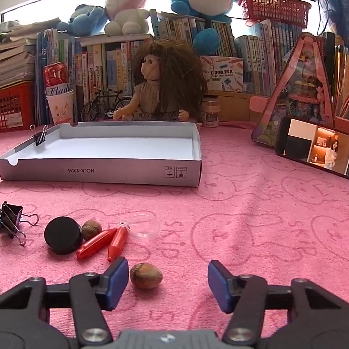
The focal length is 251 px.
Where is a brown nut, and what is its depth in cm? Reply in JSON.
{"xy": [146, 275], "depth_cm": 16.6}
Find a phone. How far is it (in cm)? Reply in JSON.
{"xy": [319, 149], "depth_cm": 38.4}
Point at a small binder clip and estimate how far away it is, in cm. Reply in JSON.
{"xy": [40, 137], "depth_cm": 42.0}
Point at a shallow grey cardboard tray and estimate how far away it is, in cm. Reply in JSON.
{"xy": [98, 174], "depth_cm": 30.7}
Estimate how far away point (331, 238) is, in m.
0.218
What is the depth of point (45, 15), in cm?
66.8
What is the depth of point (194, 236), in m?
0.228
